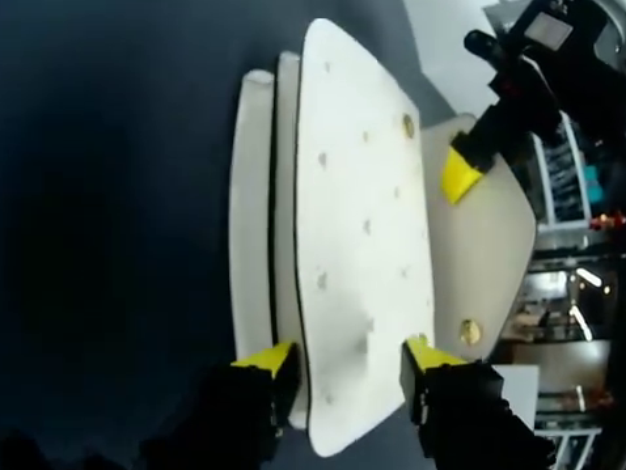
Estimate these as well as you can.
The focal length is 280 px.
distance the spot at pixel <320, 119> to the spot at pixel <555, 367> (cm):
474.6
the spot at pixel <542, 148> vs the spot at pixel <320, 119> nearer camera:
spot at pixel <320, 119>
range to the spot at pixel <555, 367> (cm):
257.4
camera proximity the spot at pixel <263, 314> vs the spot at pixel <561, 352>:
spot at pixel <263, 314>
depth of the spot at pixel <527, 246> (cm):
13.7
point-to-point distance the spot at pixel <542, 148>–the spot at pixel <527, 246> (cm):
266.1
